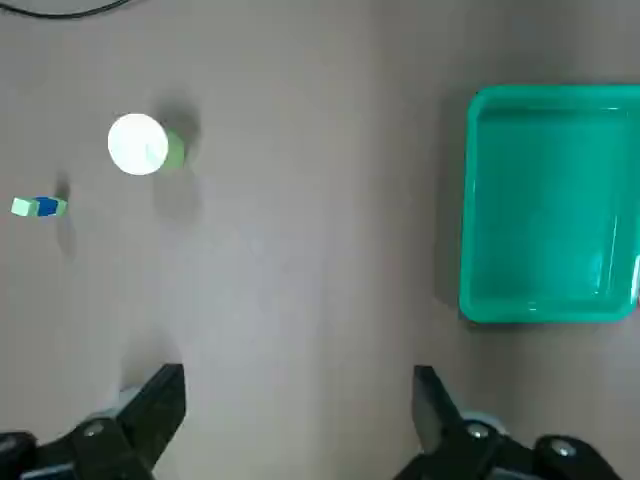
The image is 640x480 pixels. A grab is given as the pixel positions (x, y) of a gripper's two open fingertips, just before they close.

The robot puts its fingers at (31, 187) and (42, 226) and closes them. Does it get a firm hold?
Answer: Yes

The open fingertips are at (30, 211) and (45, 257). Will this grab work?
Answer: No

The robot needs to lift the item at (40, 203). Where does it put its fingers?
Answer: [[34, 189], [39, 223]]

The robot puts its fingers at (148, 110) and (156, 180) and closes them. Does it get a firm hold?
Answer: Yes

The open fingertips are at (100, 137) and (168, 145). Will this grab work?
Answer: No

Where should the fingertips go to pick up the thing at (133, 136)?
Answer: [[141, 181], [154, 112]]

